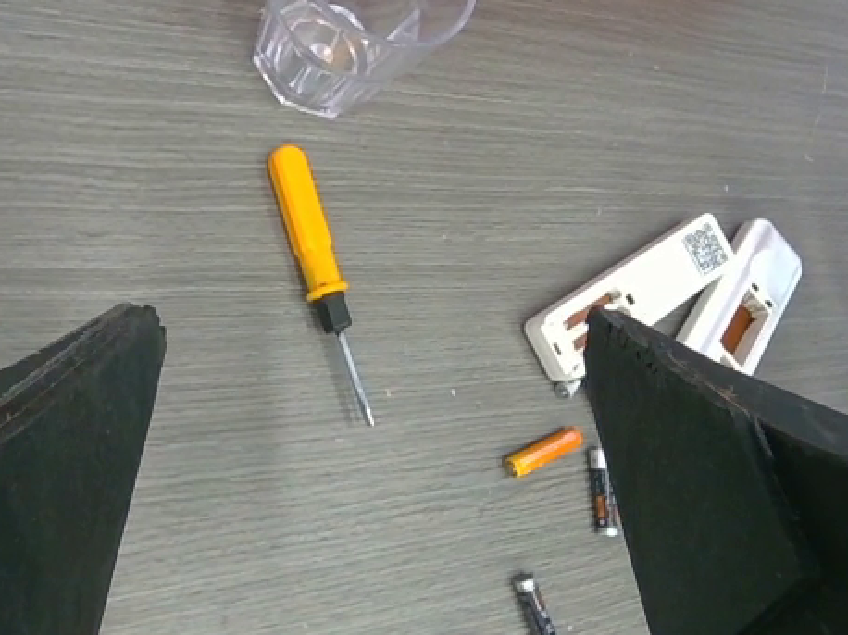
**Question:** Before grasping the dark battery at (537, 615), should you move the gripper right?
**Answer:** yes

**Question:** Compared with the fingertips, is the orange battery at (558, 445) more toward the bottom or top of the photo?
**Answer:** The orange battery at (558, 445) is nearer the bottom of the photo than the fingertips.

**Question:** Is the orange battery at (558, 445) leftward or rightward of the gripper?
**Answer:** My answer: right.

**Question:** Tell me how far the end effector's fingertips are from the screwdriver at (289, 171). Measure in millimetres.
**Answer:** It's 191 mm.

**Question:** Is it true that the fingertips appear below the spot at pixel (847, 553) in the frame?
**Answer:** No.

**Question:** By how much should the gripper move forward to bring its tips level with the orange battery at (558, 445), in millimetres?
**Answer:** It's 68 mm.

